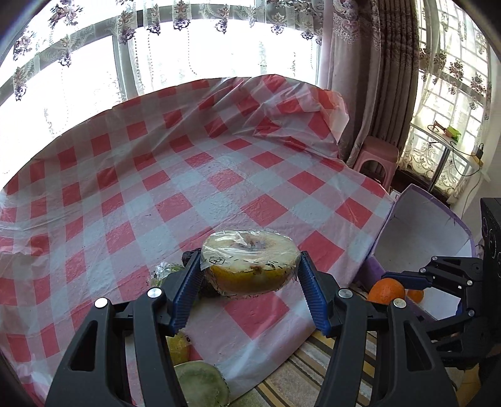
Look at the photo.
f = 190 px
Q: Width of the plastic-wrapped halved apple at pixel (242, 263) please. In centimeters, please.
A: My estimate is 5.3 cm.
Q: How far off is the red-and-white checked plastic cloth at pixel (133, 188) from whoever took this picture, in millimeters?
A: Its depth is about 369 mm.
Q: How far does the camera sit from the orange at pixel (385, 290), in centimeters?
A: About 13.9 cm from the camera.
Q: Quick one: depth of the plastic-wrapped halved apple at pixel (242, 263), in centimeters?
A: 9.4 cm or so.
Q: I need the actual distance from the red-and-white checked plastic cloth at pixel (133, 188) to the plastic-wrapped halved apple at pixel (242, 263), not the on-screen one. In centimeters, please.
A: ~38.4 cm
